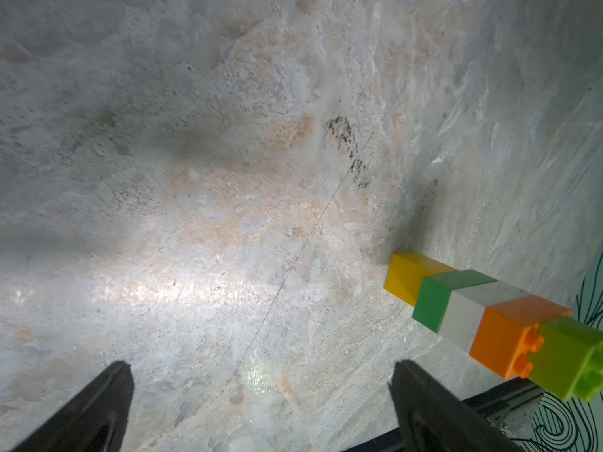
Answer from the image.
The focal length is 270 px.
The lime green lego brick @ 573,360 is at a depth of 138 millimeters.
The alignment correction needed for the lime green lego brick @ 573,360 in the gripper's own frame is 162 millimeters right and 35 millimeters down.
